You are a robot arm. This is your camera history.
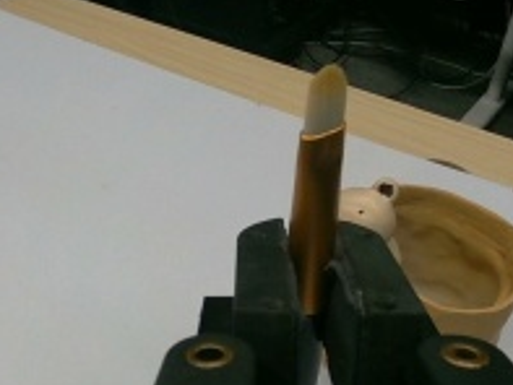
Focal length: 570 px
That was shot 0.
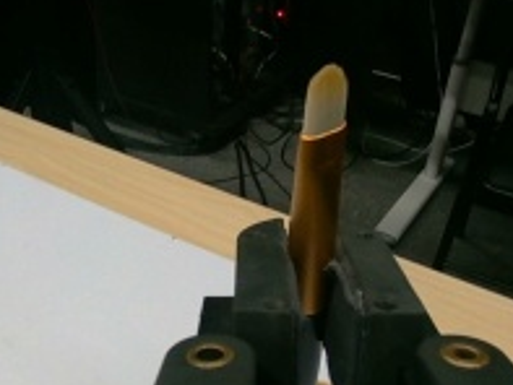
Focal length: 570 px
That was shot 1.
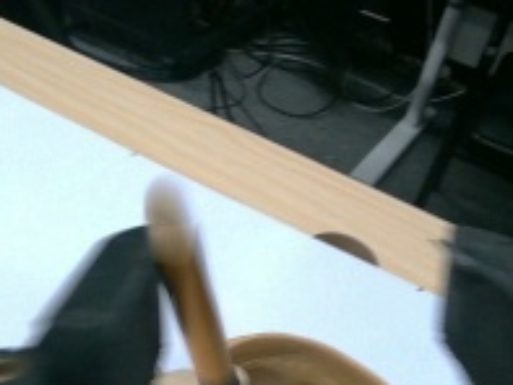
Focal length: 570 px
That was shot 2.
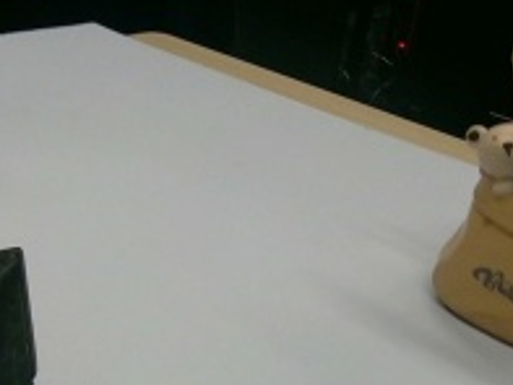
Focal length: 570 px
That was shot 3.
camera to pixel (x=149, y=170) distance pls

39.8 cm

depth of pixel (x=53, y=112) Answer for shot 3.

46.9 cm

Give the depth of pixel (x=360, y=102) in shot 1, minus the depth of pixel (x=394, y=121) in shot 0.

158.7 cm

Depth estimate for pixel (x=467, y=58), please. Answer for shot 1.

147.1 cm

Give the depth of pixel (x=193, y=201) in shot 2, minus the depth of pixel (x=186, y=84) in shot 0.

-13.2 cm

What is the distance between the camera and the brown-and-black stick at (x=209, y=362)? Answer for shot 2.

9.6 cm

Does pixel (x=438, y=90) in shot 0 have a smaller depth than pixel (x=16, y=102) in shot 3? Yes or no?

no

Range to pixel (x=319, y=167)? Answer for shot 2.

42.3 cm

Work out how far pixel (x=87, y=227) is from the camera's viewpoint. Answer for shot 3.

32.9 cm

